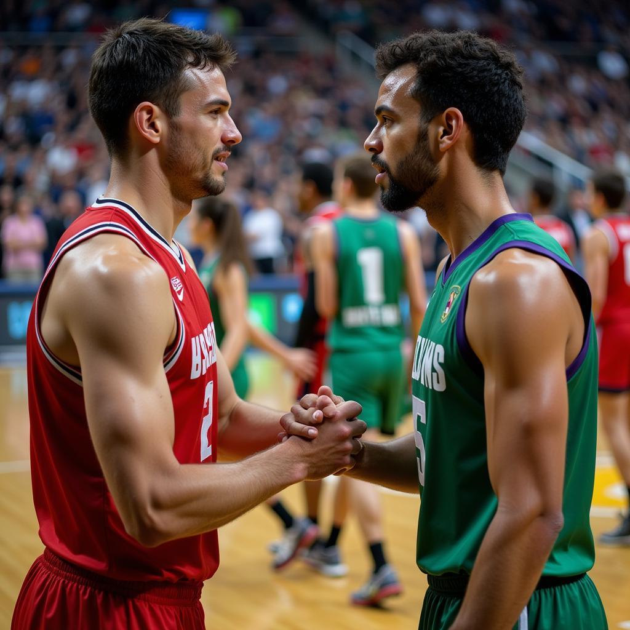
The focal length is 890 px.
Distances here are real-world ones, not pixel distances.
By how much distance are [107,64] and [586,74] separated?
20569mm

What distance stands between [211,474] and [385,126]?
94 cm

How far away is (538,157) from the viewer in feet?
58.0

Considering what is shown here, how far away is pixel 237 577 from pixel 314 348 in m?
1.43

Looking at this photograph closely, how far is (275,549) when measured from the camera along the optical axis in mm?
5016

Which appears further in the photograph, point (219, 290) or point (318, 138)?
point (318, 138)

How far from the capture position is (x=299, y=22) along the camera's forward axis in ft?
69.7

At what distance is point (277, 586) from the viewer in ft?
15.2

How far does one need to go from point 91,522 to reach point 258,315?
9.85m

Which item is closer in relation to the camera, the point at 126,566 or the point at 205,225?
the point at 126,566

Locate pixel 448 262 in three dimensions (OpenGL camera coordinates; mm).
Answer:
(337, 133, -2250)

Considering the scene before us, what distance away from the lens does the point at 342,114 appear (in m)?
18.5

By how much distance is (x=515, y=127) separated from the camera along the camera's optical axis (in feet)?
6.88

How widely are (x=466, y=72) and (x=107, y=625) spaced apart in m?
1.52

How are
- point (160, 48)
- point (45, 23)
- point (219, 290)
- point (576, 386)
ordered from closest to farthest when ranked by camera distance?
point (576, 386) → point (160, 48) → point (219, 290) → point (45, 23)

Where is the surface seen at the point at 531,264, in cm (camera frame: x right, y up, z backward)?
(44, 10, -180)

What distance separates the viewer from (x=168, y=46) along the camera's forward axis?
227 centimetres

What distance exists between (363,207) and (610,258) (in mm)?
1652

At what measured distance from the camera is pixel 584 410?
193cm

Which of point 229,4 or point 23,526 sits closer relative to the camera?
point 23,526

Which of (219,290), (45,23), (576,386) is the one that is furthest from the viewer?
(45,23)

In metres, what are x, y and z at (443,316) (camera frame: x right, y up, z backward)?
(0.29, 0.00, -2.02)

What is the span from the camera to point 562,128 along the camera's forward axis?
1931 cm
